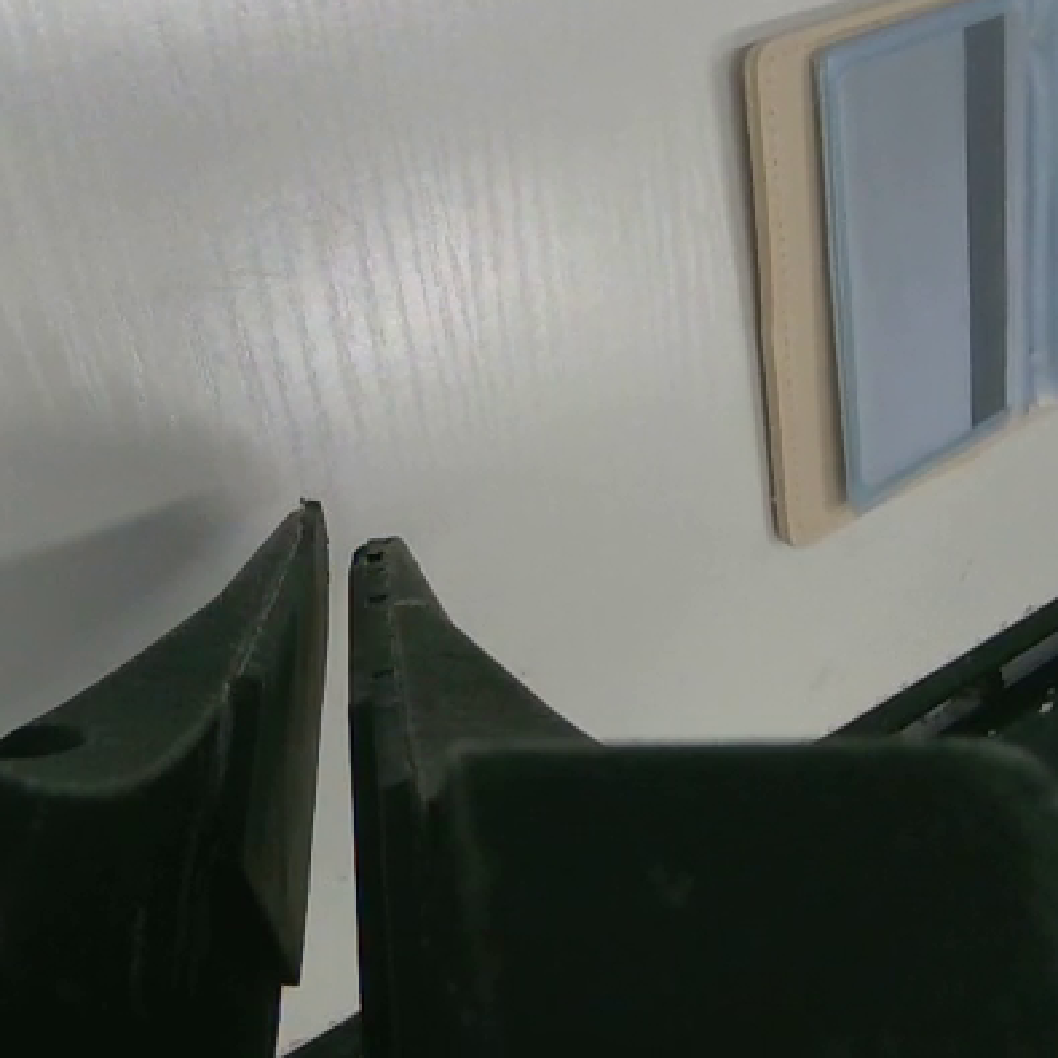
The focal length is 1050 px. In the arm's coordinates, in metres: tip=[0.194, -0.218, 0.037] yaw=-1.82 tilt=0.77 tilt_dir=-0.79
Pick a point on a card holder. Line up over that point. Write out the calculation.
Card holder: at (1027, 140)
Going straight down, the gripper lands at: (276, 513)
Gap right in the image ≈ 0.165 m
Gap up in the image ≈ 0.060 m
Image right, in the arm's axes = (cos(yaw), sin(yaw)) = (cos(-1.82), sin(-1.82)) = (-0.247, -0.969)
Image up, in the arm's axes = (-sin(yaw), cos(yaw)) = (0.969, -0.247)
Move = gap right * image right + gap up * image up = 0.165 * (-0.247, -0.969) + 0.060 * (0.969, -0.247) = (0.017, -0.175) m
Target = tip + move = (0.194, -0.218) + (0.017, -0.175) = (0.211, -0.393) m
Length of the move = sqrt(0.017^2 + (-0.175)^2) = 0.176 m
Lined up before moving (within 0.02 m)? 0.176 >= 0.02, so no
